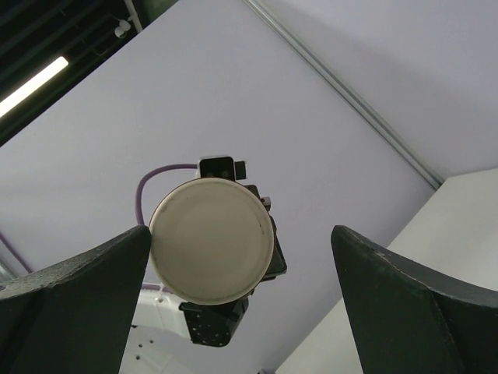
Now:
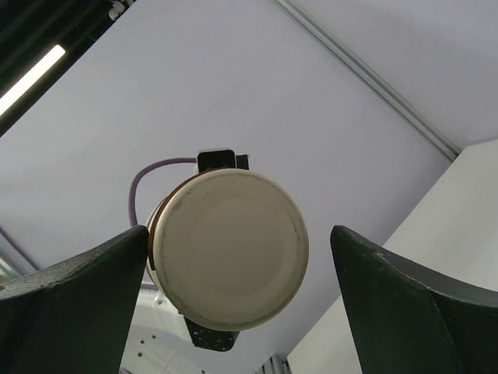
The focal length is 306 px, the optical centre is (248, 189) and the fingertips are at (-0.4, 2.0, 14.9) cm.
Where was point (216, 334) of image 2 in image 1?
[214, 328]
